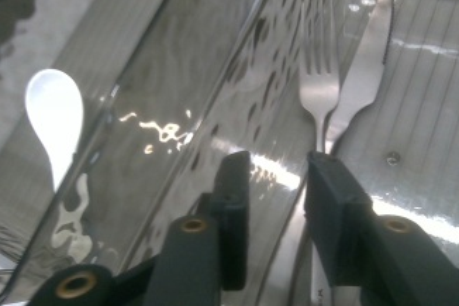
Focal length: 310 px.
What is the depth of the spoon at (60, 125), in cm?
22.0
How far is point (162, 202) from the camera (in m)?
0.11
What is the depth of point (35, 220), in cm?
20.9
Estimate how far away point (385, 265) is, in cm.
6.2
